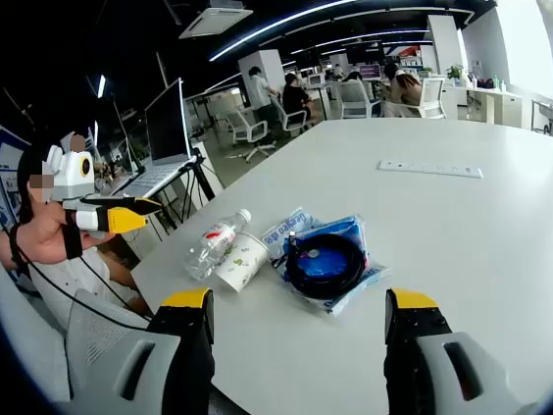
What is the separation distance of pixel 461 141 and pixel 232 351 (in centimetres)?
83.3

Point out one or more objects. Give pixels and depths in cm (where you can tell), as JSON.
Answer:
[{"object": "blue plastic bag", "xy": [349, 230], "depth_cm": 29.4}, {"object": "laptop", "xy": [166, 127], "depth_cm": 56.7}, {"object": "black coiled cable", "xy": [324, 259]}, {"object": "white power strip", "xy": [429, 169], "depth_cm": 40.6}, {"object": "clear plastic bottle", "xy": [217, 242]}, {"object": "paper cup", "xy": [243, 261], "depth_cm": 29.5}]

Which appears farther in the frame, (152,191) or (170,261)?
(152,191)

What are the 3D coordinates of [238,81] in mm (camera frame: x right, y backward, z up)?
(-1093, -4818, 3380)

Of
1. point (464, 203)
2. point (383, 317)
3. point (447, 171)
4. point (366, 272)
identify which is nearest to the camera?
point (383, 317)

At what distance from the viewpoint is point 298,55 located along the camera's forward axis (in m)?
3.01

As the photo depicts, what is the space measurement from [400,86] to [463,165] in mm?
2143

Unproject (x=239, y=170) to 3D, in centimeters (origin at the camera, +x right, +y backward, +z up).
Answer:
(-56.4, -309.0, 56.4)

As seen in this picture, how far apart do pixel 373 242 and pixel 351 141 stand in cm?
51.7

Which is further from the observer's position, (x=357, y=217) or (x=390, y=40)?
(x=390, y=40)

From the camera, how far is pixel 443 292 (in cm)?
18.3

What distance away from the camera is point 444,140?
1.653 feet

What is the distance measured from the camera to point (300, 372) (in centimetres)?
17.7

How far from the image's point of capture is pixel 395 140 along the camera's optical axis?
60.5cm

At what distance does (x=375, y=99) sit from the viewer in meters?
2.21

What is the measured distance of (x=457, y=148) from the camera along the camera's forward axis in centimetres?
43.9

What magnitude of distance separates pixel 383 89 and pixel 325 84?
120.7 centimetres

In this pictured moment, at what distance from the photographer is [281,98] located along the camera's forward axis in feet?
9.94
